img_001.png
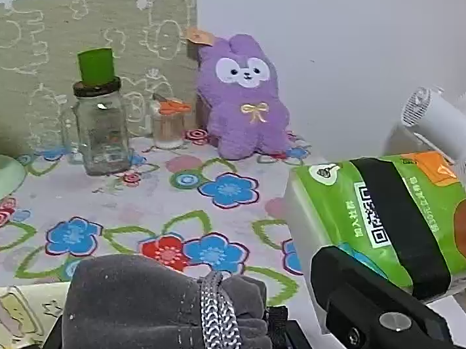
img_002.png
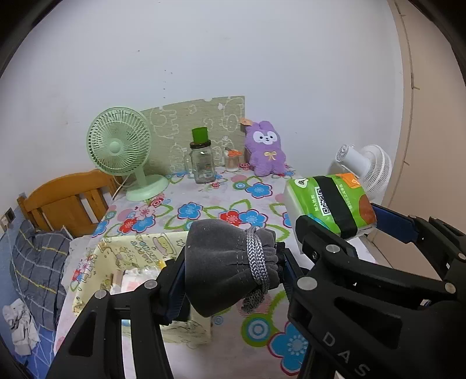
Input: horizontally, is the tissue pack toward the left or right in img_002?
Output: right
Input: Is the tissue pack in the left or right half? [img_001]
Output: right
